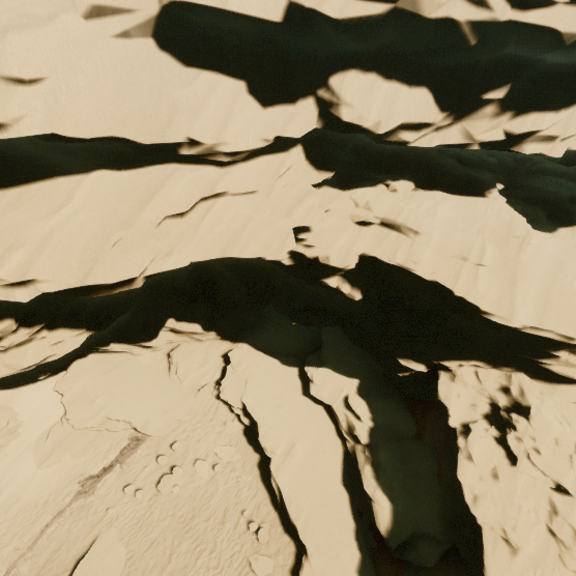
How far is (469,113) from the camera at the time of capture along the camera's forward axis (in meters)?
10.2

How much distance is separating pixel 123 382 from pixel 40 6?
55.4 ft

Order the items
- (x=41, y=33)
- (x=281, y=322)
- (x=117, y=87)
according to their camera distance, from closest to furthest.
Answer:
(x=41, y=33) < (x=117, y=87) < (x=281, y=322)

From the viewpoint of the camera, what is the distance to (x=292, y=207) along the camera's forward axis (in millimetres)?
9772

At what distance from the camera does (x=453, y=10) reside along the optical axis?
767 centimetres

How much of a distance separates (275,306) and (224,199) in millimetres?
7082

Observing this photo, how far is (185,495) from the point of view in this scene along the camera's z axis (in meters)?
14.6

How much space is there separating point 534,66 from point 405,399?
13.4m

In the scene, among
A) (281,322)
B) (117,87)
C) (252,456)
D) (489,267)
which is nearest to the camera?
(117,87)

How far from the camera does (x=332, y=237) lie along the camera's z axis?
10.9 metres

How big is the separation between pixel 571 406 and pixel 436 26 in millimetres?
13125

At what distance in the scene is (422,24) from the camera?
26.7ft

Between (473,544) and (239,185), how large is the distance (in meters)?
13.2

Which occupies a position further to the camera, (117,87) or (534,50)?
(534,50)

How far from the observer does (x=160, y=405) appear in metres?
17.5

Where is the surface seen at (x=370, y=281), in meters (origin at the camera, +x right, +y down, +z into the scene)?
(3.00, -0.21, 12.41)

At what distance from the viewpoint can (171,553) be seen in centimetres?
1285

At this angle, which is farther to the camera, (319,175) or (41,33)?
(319,175)

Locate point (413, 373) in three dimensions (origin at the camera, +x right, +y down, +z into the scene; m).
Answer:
(5.78, 3.99, 15.49)

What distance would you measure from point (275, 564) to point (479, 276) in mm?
12902

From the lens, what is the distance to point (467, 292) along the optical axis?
1054cm

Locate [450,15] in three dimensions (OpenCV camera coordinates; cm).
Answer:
(349, -590, 773)

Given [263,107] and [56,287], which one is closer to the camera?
[56,287]
